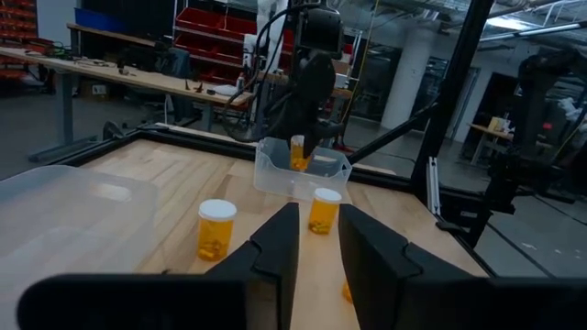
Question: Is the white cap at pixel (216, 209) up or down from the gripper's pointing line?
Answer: Go down.

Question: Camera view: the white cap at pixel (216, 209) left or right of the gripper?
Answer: Left, no doubt.

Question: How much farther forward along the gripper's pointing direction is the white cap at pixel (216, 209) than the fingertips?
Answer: 230 mm along the approach axis.

